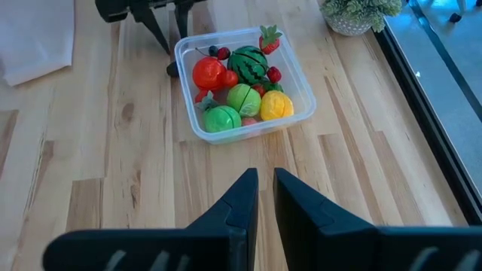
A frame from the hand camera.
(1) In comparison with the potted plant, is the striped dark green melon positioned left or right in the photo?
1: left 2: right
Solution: 1
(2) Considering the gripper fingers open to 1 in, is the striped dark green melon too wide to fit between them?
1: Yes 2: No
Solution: 1
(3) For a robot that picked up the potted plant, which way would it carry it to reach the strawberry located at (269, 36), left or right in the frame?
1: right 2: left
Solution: 2
